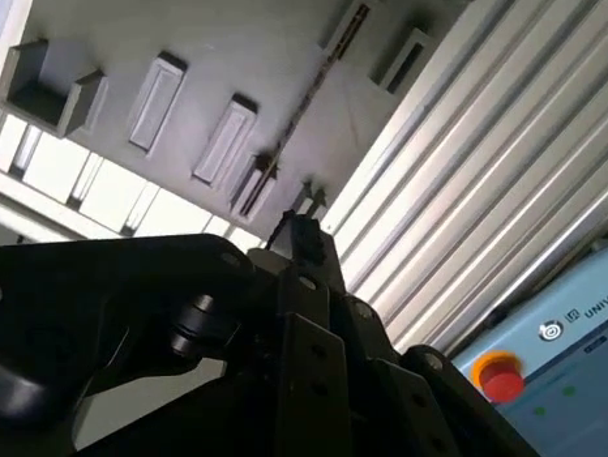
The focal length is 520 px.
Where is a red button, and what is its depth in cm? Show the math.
Position in the image: (501, 381)
Edges: (495, 362), (508, 401)
Size in pixels = √((508 - 495)² + (401 - 362)²) = 41 px
Physical size ≈ 3.0 cm
Depth = focal length · physical size / size in pixels = 520 · 3.0 / 41 = 38.0 cm
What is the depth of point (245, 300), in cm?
10.7
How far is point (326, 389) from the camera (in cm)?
8.3
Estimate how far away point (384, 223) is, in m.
0.356
